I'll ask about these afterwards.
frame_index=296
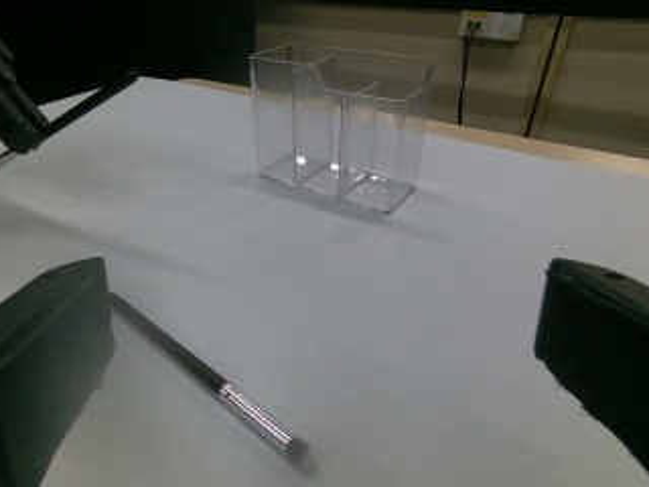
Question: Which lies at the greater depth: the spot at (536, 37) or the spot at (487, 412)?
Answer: spot at (536, 37)

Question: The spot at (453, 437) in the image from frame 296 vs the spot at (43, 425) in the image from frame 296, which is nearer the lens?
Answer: spot at (43, 425) in the image from frame 296

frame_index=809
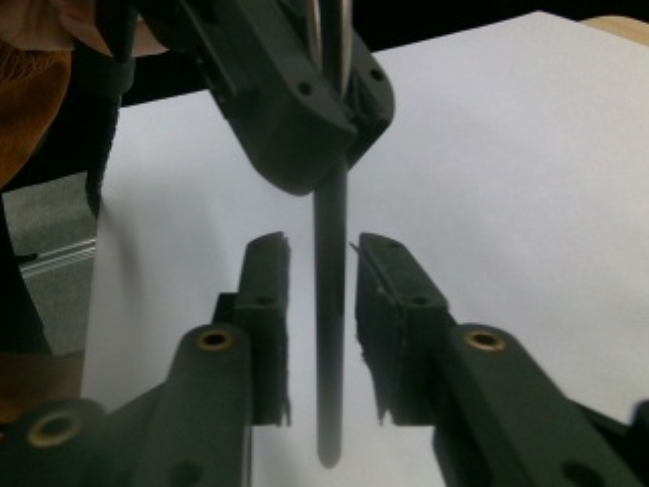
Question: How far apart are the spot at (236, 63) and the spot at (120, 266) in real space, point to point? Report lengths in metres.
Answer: 0.220

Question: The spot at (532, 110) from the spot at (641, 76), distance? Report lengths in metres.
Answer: 0.106

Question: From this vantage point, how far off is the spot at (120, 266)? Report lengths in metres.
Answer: 0.272

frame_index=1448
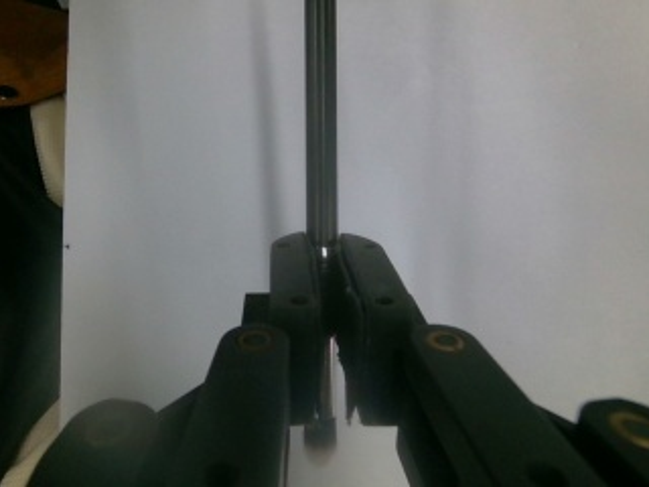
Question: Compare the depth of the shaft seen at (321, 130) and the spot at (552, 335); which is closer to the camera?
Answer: shaft seen at (321, 130)

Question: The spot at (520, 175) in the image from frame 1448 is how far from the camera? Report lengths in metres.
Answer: 0.183

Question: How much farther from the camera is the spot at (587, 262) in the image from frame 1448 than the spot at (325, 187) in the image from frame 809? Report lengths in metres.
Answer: 0.086

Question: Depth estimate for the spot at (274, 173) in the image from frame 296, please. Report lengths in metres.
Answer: 0.373

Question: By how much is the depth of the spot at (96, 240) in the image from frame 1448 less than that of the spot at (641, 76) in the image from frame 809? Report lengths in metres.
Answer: 0.214

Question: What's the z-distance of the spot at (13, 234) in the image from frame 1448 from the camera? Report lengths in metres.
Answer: 0.236

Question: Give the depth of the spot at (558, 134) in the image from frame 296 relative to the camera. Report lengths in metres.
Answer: 1.402

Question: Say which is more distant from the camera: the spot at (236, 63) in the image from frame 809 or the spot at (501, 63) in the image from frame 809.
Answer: spot at (501, 63) in the image from frame 809

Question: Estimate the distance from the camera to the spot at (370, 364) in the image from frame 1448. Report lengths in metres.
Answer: 0.075

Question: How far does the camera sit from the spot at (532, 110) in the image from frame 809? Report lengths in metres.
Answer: 0.369

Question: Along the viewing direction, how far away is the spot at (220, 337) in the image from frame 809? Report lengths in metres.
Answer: 0.072

